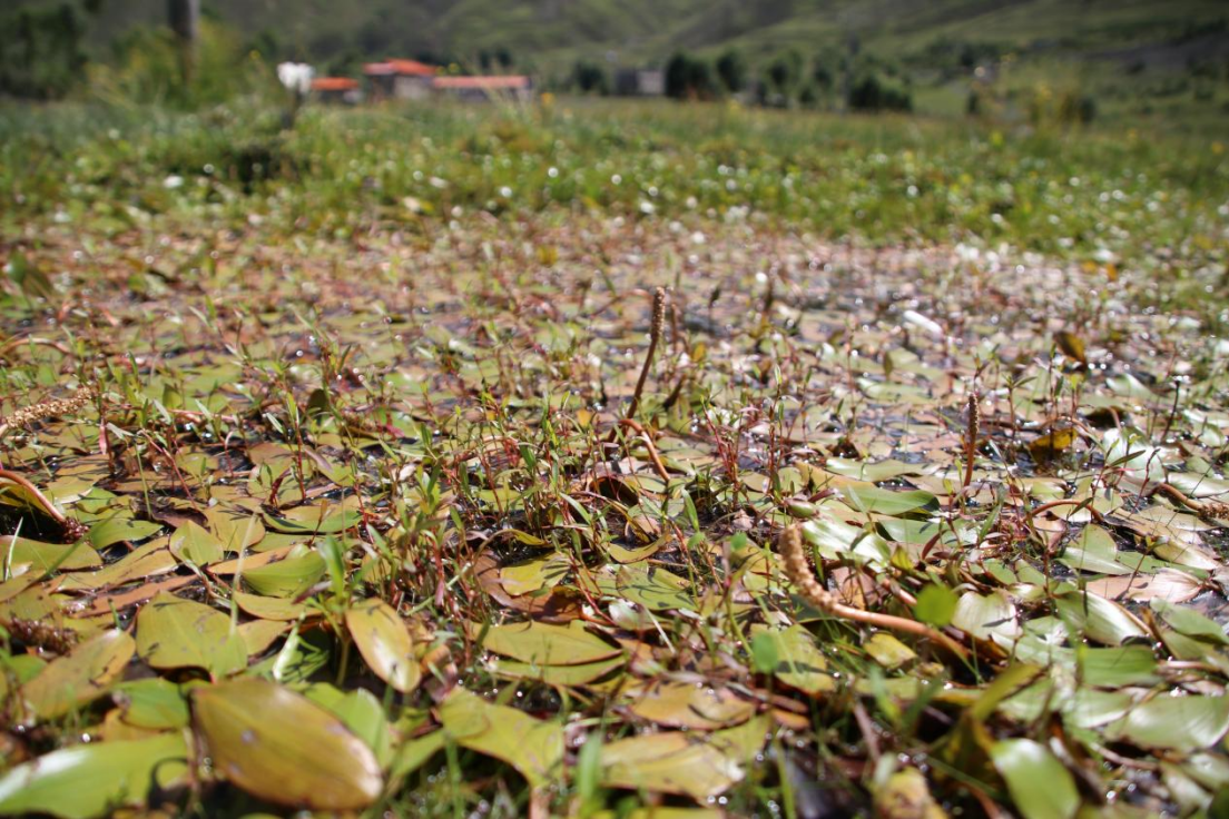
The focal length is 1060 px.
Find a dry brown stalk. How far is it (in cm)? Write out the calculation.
Position in the image: (843, 610)
Endpoints: (777, 542), (966, 657)
Size in pixels = √((966 − 777)² + (657 − 542)²) = 221 px
True size ≈ 8.1 cm
Depth = focal length × true size / size in pixels = 1060 × 8.1 / 221 = 38.9 cm
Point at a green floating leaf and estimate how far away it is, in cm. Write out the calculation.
Position in the image: (285, 747)
Endpoints: (192, 698), (379, 796)
Size in pixels = √((379 − 192)² + (796 − 698)²) = 211 px
True size ≈ 7.4 cm
Depth = focal length × true size / size in pixels = 1060 × 7.4 / 211 = 37.2 cm
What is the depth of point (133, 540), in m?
0.432
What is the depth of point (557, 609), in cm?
41.5
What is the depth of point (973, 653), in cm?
39.9
